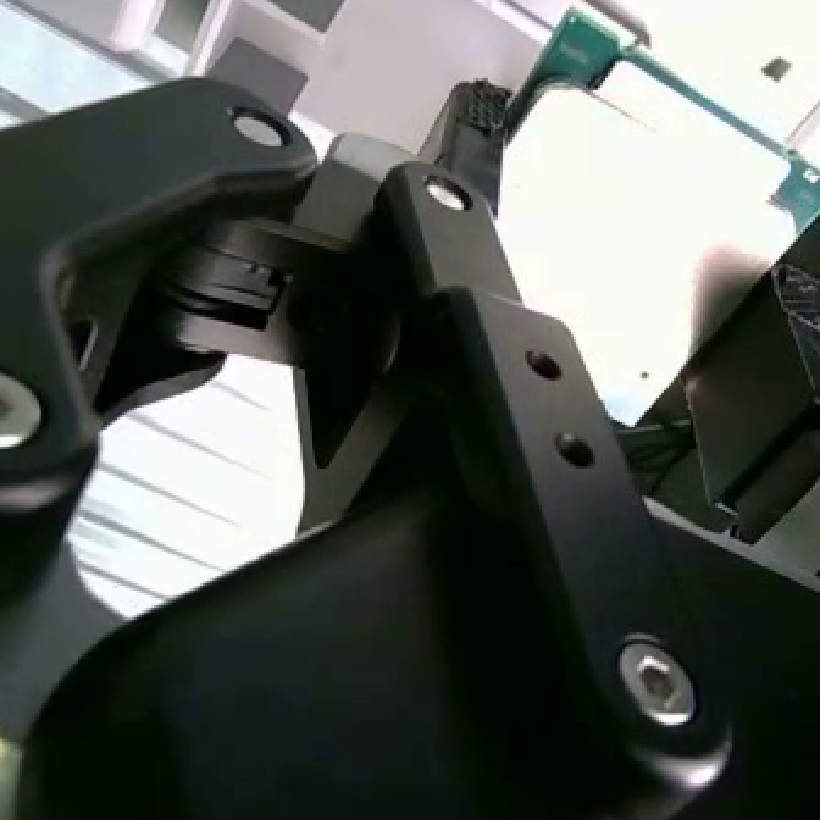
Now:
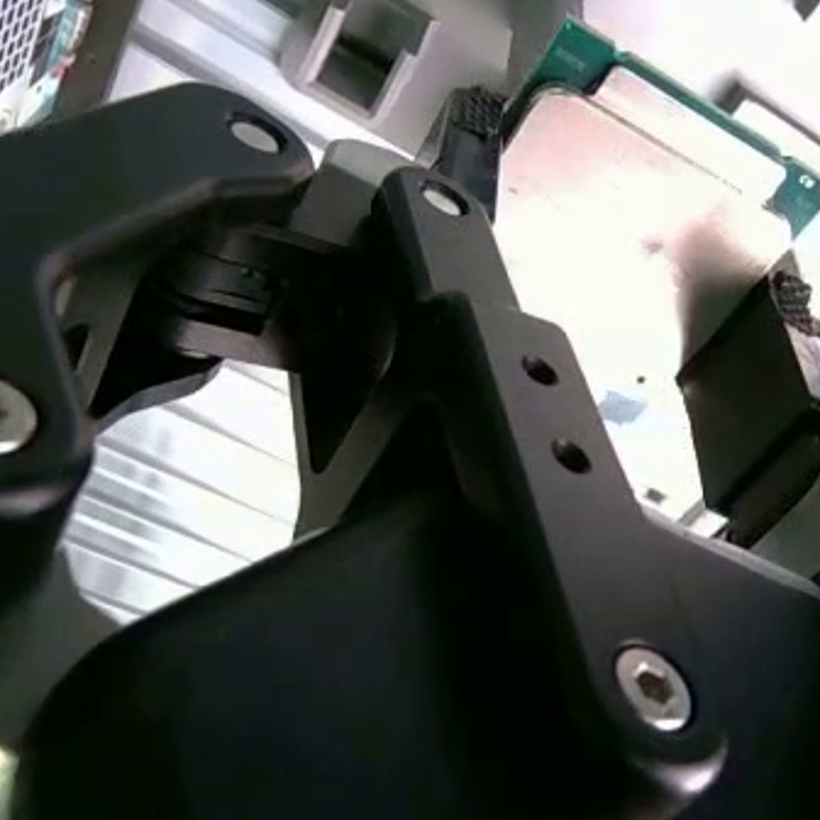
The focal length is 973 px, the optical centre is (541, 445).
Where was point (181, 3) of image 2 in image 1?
out of view
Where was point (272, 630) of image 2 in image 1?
on the gripper
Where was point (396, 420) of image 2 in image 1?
on the gripper
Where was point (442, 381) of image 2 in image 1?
on the gripper
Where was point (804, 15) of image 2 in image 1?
out of view
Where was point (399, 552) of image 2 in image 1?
on the gripper
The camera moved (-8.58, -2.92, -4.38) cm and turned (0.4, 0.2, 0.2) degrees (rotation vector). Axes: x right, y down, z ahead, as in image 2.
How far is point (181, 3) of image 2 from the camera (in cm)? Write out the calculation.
Match in image 1: out of view, so can't triangulate
Estimated depth ~ 33.3 cm
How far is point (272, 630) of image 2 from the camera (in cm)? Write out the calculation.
Match in image 1: it moves with the camera, so can't triangulate
Estimated depth ~ 6.7 cm
